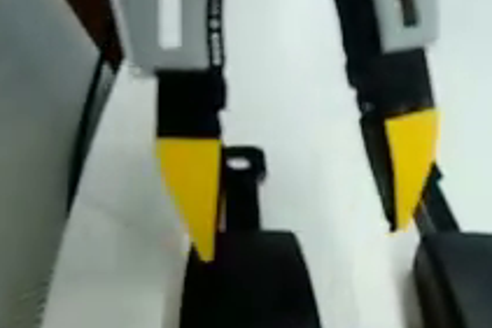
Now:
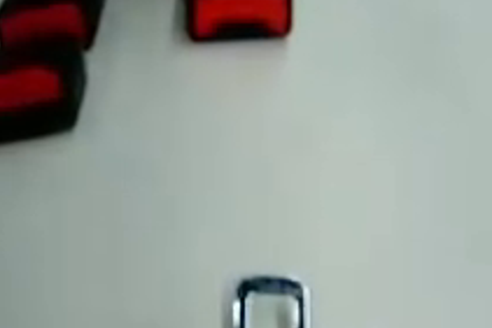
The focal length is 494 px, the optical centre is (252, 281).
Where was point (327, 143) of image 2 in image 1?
out of view
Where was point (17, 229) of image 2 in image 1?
out of view
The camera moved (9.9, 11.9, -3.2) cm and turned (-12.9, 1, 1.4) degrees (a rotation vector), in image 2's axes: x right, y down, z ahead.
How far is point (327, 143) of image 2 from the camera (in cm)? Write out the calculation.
Match in image 1: out of view, so can't triangulate
Depth: about 19.1 cm
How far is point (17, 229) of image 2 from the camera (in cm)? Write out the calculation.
Match in image 1: out of view, so can't triangulate
Depth: about 17.4 cm
